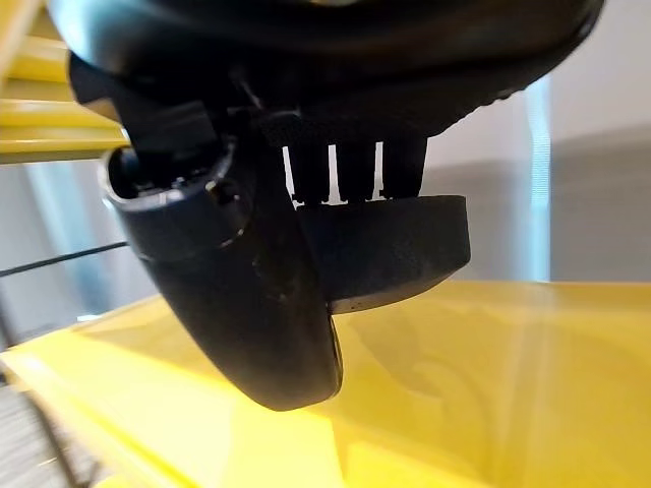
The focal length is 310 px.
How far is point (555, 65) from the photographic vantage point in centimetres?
5.3

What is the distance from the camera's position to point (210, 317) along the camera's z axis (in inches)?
2.37

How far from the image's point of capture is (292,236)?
0.063 m

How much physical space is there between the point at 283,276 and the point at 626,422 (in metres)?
0.218

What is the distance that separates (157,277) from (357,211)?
4.9 cm

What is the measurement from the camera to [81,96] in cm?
5.6

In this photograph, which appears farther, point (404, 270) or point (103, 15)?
point (404, 270)

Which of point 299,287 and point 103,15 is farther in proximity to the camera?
point 299,287

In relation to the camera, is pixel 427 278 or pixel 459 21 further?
pixel 427 278

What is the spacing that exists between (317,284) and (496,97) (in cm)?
5.2

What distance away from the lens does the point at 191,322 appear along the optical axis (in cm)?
6.2

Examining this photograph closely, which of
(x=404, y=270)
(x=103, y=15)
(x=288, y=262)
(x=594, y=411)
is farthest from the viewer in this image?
(x=594, y=411)

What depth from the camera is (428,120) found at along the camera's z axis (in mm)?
65

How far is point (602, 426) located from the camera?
0.536 feet

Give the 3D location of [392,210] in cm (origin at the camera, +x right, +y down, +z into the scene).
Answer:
(1.8, -1.2, 8.4)

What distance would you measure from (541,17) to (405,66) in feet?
0.063

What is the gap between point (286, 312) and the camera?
0.063 m

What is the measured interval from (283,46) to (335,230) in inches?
1.69

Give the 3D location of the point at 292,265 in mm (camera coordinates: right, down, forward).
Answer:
(-7, 2, 63)

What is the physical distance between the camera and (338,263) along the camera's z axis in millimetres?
79

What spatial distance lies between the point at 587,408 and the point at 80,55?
25.9 centimetres

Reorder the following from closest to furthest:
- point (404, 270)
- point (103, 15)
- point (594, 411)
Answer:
point (103, 15)
point (404, 270)
point (594, 411)

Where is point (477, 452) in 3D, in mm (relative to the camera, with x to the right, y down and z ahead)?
(80, 104, 161)
